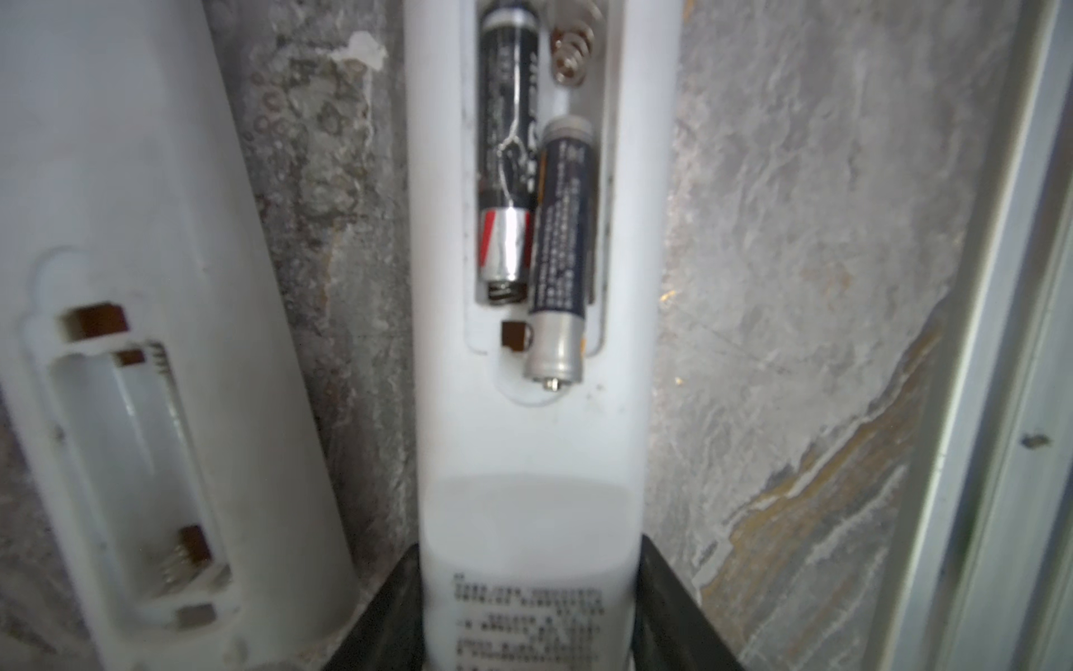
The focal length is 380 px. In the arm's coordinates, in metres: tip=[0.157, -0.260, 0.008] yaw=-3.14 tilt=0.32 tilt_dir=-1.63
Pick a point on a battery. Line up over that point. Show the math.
Battery: pixel (508, 145)
Going straight down, the gripper lands at: (522, 564)
Offset right in the image ≈ -0.003 m
Offset up in the image ≈ 0.087 m
Image right, in the arm's axes = (cos(yaw), sin(yaw)) = (cos(-3.14), sin(-3.14)) = (-1.000, -0.002)
Image up, in the arm's axes = (-sin(yaw), cos(yaw)) = (0.002, -1.000)
Move = offset right × image right + offset up × image up = -0.003 × (-1.000, -0.002) + 0.087 × (0.002, -1.000) = (0.003, -0.087) m
Target = tip + move = (0.157, -0.260) + (0.003, -0.087) = (0.160, -0.347) m
Distance to move = √(0.003² + (-0.087)²) = 0.087 m
Lined up before the move (within 0.02 m)? 0.087 ≥ 0.02, so no
